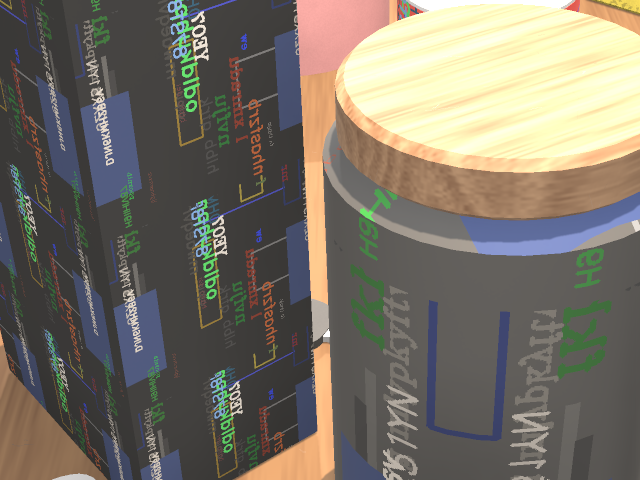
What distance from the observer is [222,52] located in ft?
0.990

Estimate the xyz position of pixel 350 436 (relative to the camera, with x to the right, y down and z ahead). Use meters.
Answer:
(0.008, 0.050, 0.315)

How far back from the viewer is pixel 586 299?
26.3cm

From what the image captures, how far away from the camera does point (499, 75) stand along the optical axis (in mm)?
276

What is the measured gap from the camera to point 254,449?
378mm

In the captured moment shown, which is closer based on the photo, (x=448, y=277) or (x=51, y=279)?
(x=448, y=277)

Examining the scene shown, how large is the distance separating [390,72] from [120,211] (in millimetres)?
76

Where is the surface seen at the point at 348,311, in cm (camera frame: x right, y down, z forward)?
(0.7, 1.7, 29.0)

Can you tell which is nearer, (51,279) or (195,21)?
(195,21)

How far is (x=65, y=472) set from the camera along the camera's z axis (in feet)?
1.261

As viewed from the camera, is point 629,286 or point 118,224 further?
point 118,224

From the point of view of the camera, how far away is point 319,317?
1.435 ft

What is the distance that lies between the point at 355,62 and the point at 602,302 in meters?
0.077

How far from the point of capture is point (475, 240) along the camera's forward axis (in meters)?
0.255

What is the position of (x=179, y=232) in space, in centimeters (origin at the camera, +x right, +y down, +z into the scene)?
(-3.6, -0.2, 31.9)

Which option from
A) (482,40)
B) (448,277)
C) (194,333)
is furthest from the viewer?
(194,333)

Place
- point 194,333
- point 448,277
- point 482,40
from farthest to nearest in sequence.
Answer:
point 194,333 → point 482,40 → point 448,277

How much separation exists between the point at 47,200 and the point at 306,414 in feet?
0.367

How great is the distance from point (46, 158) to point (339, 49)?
29.9cm

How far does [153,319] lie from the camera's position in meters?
0.327

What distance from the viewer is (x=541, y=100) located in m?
0.266

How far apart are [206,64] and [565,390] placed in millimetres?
115
